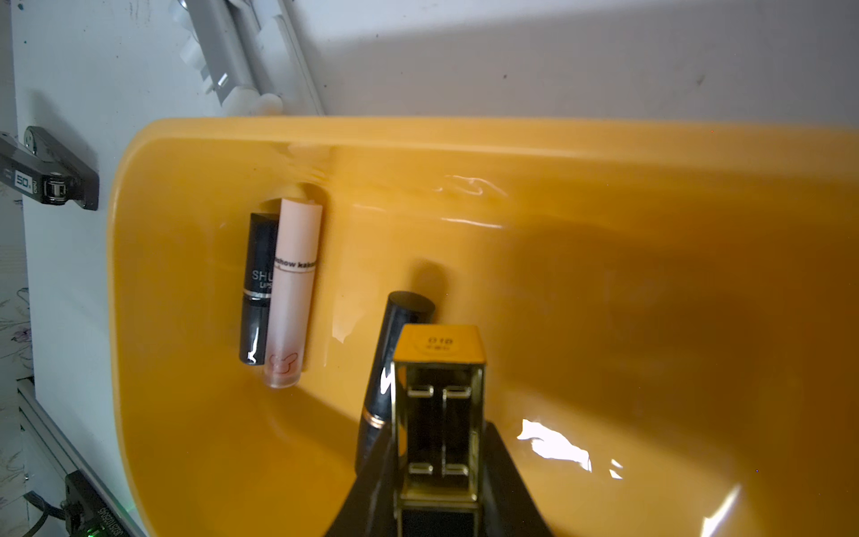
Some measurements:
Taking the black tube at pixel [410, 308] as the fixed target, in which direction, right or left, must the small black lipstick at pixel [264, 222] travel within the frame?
right
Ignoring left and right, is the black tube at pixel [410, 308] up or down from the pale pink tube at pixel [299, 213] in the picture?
down
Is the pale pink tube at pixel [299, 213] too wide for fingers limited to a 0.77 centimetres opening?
yes
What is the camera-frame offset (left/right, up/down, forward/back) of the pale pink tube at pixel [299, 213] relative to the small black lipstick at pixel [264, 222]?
right: 2.1 centimetres, up: 0.3 centimetres, back: 0.8 centimetres
